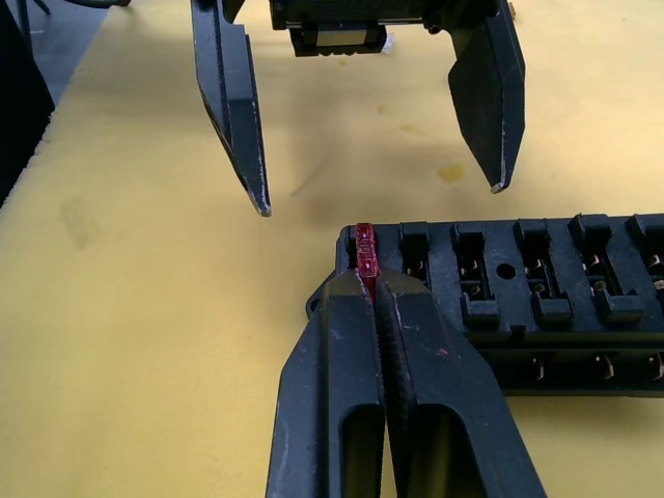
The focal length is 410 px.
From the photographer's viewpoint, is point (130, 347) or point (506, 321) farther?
point (130, 347)

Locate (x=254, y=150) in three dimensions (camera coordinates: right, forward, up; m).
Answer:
(-0.023, 0.120, 0.029)

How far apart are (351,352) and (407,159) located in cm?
12.5

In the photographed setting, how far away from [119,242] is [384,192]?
10.3 centimetres

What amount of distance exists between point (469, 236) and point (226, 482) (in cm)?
8.9

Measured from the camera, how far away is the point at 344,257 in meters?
0.115

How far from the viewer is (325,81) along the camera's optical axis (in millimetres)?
210

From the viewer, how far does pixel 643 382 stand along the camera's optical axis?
0.335ft

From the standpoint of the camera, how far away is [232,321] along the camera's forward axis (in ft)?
0.416

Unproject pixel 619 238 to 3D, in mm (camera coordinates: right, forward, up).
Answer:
(77, 106, 3)

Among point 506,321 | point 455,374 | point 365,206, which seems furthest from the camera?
point 365,206

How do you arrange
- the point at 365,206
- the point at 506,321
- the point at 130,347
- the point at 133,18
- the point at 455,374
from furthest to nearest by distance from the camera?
the point at 133,18, the point at 365,206, the point at 130,347, the point at 506,321, the point at 455,374

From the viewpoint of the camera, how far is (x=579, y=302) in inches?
3.86

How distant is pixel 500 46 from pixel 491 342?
0.097 m

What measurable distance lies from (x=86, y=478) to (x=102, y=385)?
24mm

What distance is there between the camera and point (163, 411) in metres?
0.110

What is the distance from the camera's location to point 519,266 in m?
0.106

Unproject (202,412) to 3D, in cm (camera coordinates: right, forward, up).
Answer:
(-3.5, 11.0, -4.5)

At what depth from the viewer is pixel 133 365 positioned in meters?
0.118

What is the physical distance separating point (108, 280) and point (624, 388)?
0.521 feet

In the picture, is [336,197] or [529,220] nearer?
[529,220]

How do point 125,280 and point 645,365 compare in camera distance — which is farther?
point 125,280

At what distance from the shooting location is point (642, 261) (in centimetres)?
10.2
